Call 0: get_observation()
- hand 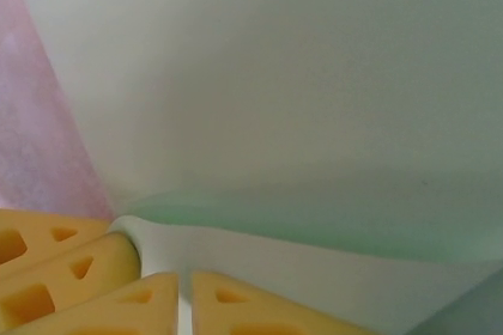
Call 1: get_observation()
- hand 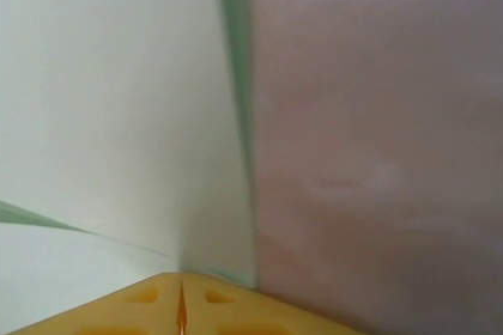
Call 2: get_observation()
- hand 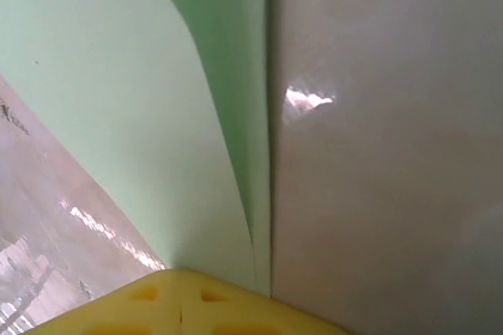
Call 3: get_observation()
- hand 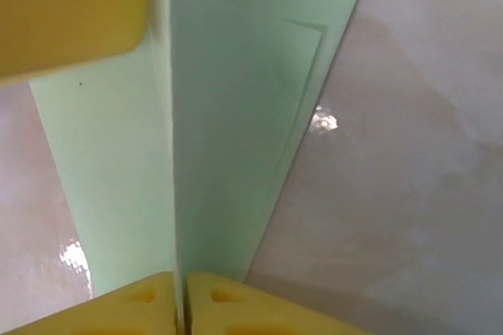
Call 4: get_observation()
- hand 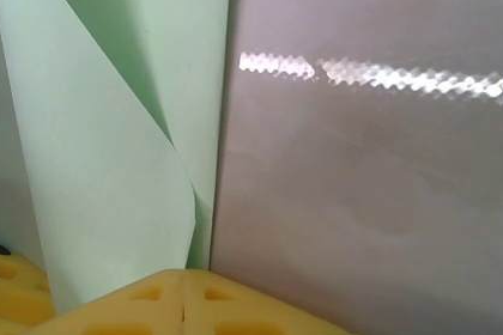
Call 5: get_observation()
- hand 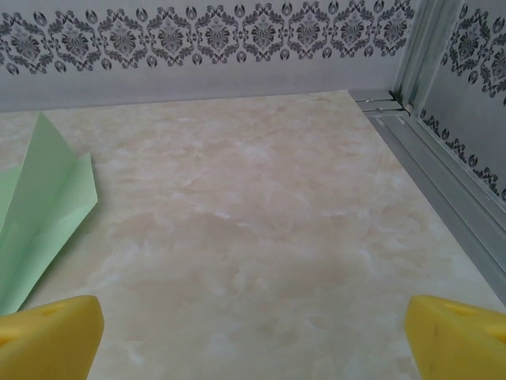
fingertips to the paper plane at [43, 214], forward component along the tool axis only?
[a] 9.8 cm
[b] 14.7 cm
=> [b] 14.7 cm
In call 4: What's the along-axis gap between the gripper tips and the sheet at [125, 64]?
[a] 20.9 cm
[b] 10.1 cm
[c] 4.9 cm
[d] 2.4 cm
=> [d] 2.4 cm
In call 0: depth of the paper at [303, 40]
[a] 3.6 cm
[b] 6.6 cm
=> [b] 6.6 cm
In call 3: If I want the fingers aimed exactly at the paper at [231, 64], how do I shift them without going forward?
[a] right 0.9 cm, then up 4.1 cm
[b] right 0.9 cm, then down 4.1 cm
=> [a] right 0.9 cm, then up 4.1 cm
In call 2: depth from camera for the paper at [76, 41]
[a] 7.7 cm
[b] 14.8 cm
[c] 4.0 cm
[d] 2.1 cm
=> [a] 7.7 cm
